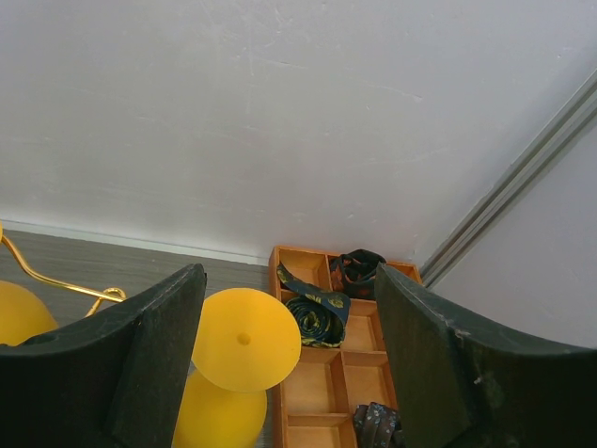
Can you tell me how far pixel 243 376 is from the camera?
22.3 centimetres

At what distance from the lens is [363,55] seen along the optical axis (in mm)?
409

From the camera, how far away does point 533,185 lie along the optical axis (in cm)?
51.7

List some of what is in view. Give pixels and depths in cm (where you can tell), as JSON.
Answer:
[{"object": "hanging yellow-orange glass", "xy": [243, 339]}, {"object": "brown compartmented wooden tray", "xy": [360, 380], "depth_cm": 52.7}]

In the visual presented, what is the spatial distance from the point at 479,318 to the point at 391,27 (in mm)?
380

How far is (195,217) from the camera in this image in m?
0.575

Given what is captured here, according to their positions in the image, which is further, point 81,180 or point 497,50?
point 81,180

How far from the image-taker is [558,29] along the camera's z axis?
399 millimetres

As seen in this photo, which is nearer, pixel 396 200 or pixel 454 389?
pixel 454 389

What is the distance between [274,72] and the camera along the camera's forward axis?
418 millimetres

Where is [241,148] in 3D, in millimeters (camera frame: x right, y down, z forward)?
(-76, -100, 488)

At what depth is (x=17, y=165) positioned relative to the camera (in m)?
0.488

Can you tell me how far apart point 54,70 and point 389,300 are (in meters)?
0.452

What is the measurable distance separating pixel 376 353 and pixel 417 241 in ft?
0.722

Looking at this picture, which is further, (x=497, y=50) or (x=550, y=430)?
(x=497, y=50)

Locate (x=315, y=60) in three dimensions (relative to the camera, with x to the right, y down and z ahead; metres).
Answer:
(0.019, -0.181, 0.410)

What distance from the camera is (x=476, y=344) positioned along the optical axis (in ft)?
0.229

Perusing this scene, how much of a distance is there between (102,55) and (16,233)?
0.313 m
